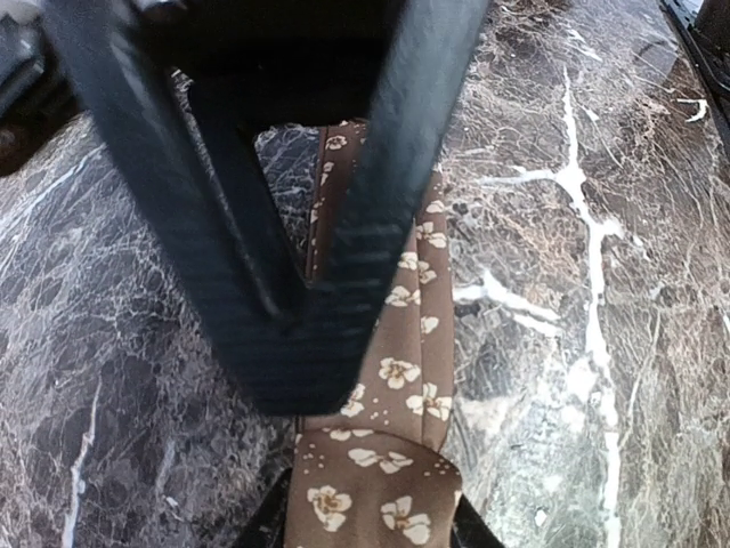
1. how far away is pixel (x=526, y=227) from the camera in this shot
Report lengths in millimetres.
Its depth is about 134 millimetres.
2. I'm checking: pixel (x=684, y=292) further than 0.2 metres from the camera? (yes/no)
No.
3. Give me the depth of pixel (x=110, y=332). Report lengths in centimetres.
That's 12.0 centimetres.
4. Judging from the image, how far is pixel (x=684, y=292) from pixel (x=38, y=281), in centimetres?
Around 27.0 centimetres.
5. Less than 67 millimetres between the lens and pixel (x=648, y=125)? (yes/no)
No.
